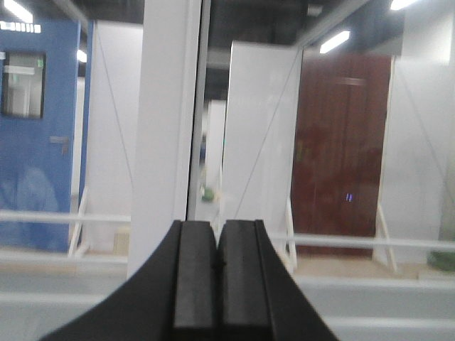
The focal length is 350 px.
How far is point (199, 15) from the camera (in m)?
0.437
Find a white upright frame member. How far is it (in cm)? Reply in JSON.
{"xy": [163, 128], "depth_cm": 43.7}
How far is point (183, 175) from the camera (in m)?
0.441
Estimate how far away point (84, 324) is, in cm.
6.5
